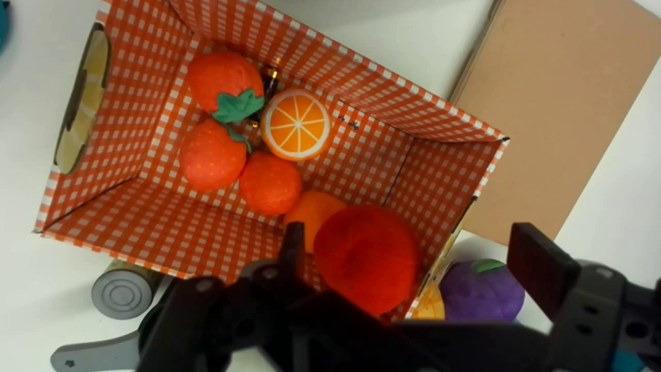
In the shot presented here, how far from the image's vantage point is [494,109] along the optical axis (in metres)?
0.346

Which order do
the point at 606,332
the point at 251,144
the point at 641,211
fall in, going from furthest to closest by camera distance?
the point at 641,211, the point at 251,144, the point at 606,332

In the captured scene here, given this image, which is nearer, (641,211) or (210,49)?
(210,49)

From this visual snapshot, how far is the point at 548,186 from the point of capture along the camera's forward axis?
380mm

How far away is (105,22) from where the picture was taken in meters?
0.203

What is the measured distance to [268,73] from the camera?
11.89 inches

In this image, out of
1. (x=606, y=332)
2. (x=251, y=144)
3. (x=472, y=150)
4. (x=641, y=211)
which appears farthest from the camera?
(x=641, y=211)

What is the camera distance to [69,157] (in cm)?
19.6

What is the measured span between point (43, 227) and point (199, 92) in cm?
12.6

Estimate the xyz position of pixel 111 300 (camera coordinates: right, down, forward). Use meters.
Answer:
(-0.161, 0.083, 0.279)

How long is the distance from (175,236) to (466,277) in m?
0.263

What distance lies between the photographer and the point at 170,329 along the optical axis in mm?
90

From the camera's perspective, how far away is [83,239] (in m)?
0.230

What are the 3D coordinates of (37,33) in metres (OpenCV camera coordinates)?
(-0.220, -0.115, 0.284)

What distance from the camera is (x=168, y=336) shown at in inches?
3.47

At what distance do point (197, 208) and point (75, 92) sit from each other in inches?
5.23

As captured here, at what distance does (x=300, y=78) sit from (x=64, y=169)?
0.577ft

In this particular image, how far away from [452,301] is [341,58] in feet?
0.816

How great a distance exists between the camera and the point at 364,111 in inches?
13.05

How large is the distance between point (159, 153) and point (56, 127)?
0.082 meters

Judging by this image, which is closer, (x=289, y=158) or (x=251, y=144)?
(x=289, y=158)

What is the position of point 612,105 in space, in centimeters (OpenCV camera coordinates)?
(27.3, -8.0, 36.9)

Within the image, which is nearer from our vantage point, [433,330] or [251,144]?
[433,330]
